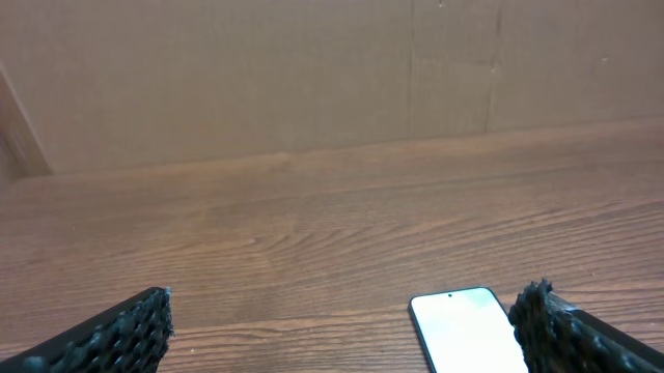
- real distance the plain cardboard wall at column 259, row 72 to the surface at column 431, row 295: 44.2 centimeters.
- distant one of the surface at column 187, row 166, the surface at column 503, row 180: The surface at column 187, row 166.
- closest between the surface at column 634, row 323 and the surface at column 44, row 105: The surface at column 634, row 323.
